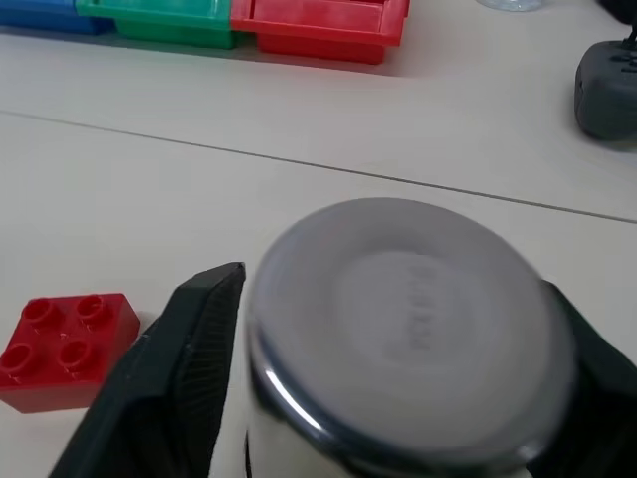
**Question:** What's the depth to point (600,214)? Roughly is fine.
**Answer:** About 8 inches.

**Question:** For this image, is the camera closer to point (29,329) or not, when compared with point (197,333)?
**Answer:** No.

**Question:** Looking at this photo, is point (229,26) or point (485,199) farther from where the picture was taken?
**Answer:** Point (229,26).

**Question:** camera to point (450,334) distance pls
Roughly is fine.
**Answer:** About 2 inches.

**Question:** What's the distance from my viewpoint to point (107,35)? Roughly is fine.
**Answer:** About 14 inches.

